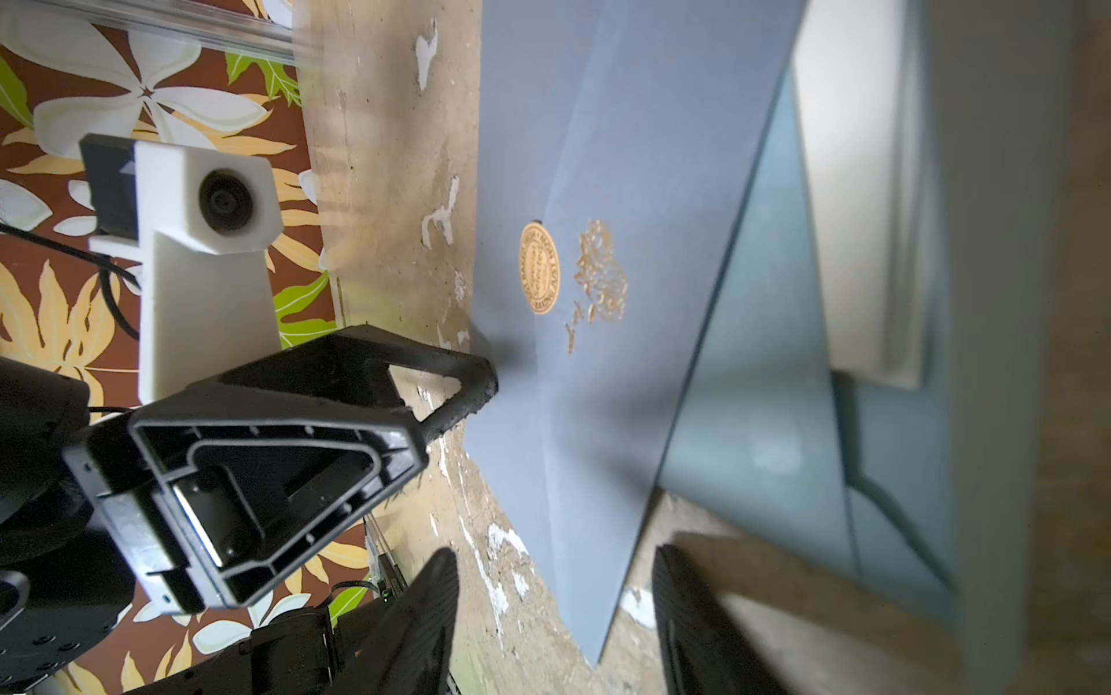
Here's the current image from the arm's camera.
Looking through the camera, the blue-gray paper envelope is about 8 cm away.
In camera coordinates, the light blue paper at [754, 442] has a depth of 7 cm.
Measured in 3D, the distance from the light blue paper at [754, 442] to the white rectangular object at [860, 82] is 5 cm.
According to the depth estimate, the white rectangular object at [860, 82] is 5 cm from the camera.
